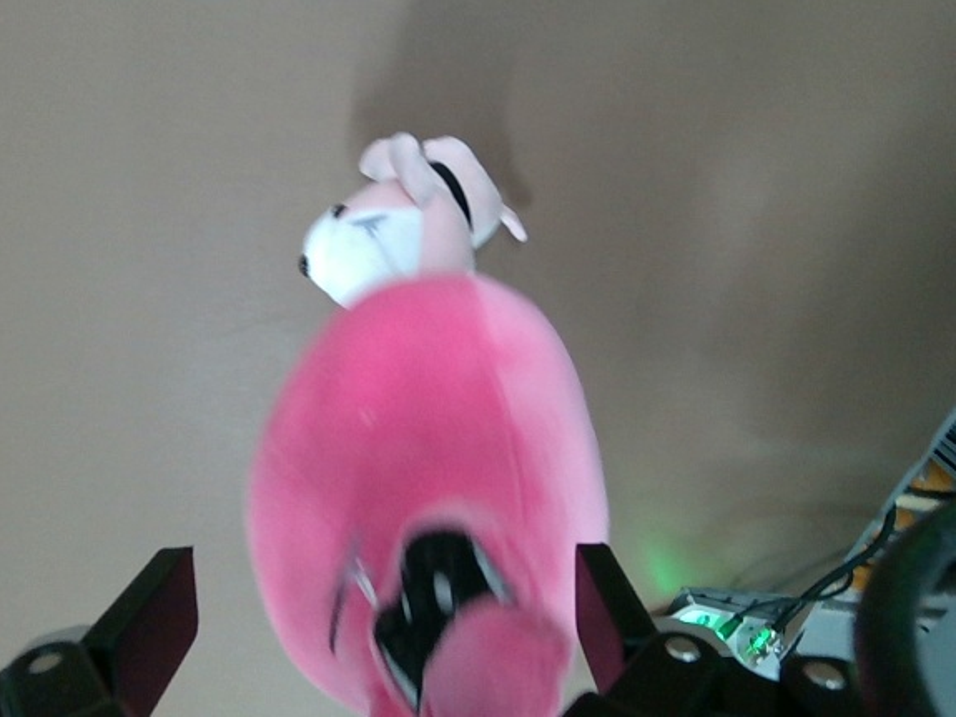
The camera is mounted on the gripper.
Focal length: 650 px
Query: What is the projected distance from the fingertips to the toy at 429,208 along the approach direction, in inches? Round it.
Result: 10 in from the fingertips.
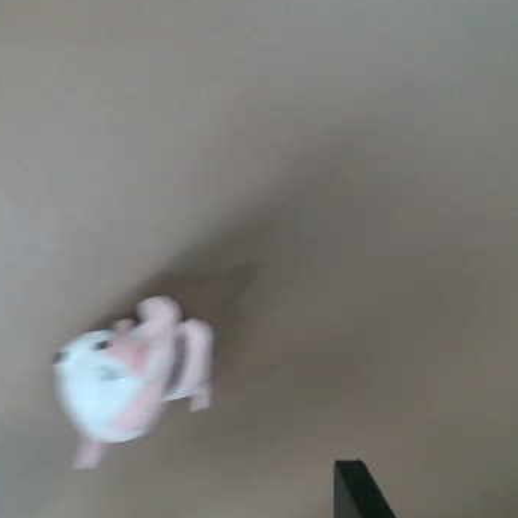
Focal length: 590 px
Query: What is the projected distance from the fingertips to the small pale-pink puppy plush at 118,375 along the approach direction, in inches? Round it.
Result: 15 in from the fingertips.
